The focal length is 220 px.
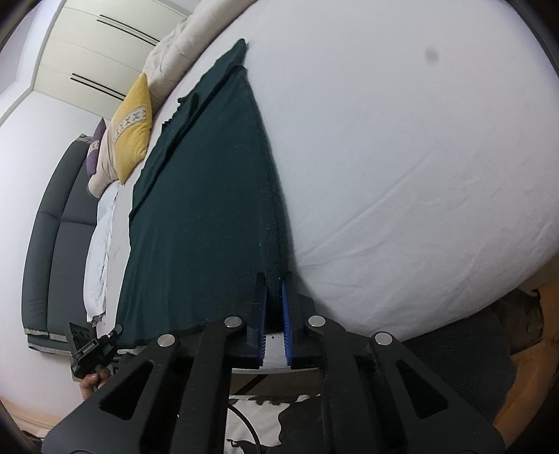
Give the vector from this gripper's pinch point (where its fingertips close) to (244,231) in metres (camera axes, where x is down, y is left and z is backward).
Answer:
(-0.032, 0.023, -0.034)

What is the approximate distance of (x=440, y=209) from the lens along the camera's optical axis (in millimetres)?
80

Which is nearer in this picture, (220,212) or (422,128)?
(422,128)

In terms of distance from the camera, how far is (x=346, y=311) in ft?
0.337

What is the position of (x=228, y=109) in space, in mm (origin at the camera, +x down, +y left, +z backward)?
(-156, 61, -258)

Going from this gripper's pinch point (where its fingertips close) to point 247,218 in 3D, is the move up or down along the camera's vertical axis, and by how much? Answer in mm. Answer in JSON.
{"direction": "up", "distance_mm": 42}

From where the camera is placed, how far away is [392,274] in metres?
0.091

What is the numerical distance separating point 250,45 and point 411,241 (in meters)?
0.428

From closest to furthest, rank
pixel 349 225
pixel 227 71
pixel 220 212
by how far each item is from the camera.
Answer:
pixel 349 225
pixel 220 212
pixel 227 71

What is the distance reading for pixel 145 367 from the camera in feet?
0.160

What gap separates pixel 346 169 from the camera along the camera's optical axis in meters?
0.122

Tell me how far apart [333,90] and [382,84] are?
0.043 m

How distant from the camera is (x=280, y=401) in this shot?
0.211m

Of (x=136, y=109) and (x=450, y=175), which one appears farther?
(x=136, y=109)

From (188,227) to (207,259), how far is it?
2.64 inches

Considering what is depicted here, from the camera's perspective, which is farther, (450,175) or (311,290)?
(311,290)

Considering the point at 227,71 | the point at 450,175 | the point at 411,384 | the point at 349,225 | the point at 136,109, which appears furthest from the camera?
the point at 136,109

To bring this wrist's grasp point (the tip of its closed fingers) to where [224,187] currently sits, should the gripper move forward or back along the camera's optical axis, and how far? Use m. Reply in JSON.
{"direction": "forward", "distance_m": 0.075}

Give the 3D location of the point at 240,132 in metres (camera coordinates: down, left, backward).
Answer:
(-0.099, 0.035, -0.215)

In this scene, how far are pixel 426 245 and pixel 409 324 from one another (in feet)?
0.127

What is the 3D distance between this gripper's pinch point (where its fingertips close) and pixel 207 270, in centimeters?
8.5

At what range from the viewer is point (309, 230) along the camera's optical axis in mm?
131

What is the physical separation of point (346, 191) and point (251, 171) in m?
0.091

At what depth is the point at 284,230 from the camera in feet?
0.466

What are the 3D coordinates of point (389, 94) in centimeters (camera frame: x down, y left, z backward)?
(-8.6, -7.6, -10.9)

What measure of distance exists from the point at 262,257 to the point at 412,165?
10.7 centimetres

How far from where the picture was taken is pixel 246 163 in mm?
190
